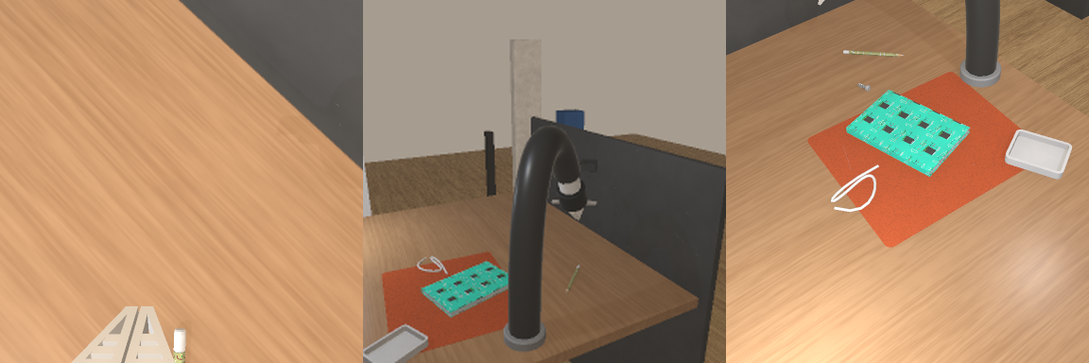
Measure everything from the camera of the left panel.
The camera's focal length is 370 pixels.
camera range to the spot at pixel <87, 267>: 26.7 cm
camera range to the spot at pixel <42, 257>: 26.8 cm
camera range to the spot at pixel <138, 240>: 27.1 cm
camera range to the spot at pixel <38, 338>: 25.8 cm
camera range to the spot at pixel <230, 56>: 29.8 cm
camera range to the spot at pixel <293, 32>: 27.0 cm
